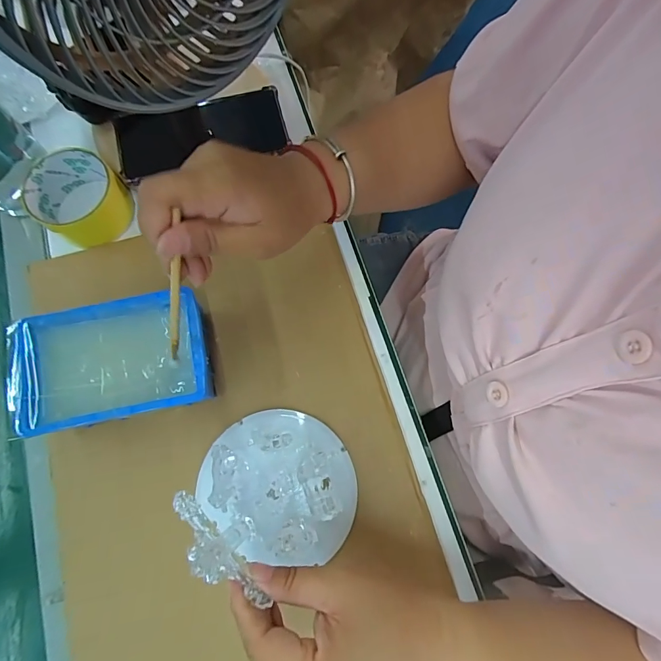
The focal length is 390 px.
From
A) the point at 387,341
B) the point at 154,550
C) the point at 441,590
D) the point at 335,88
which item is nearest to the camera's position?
the point at 441,590

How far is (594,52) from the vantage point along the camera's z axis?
0.671 ft

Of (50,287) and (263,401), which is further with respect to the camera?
(50,287)

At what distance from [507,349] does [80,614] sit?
439mm

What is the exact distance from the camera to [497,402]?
22.6 cm

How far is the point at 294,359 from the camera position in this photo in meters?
0.359

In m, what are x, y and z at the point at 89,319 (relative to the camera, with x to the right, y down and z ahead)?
(-0.199, -0.009, 0.323)

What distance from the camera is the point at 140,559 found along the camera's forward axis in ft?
1.379

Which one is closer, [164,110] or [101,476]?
[164,110]

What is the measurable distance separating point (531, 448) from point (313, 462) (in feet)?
0.571

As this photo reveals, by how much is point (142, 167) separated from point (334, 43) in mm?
579

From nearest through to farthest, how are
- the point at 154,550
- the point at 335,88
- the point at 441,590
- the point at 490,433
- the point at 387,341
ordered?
the point at 490,433
the point at 441,590
the point at 387,341
the point at 154,550
the point at 335,88

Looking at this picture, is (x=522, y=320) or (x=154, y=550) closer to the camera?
(x=522, y=320)

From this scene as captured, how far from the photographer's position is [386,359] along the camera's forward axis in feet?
1.202

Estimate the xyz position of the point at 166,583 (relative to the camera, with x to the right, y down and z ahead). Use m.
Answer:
(-0.174, 0.269, 0.416)

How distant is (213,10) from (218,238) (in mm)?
162

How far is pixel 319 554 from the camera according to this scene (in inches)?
12.17

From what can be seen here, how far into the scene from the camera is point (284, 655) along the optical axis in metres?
0.203

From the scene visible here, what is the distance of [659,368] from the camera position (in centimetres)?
16.6

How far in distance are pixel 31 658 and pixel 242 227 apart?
384mm

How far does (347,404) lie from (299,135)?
35.2cm

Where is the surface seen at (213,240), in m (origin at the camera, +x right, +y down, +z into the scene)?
(-0.065, -0.050, 0.218)

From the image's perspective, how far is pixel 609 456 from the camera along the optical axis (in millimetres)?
181
